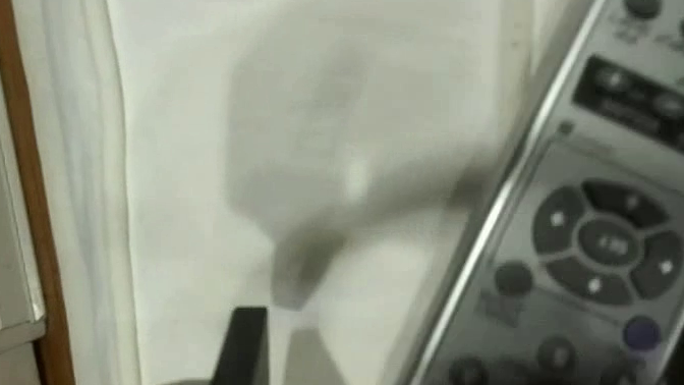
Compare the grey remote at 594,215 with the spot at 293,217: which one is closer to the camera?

grey remote at 594,215

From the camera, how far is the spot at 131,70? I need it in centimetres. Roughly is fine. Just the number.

20

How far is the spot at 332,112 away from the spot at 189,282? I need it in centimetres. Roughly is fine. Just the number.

6

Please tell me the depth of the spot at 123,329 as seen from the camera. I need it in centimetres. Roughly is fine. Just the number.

21

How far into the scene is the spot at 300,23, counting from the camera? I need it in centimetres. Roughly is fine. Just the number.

19

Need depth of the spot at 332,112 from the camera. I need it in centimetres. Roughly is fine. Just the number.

19

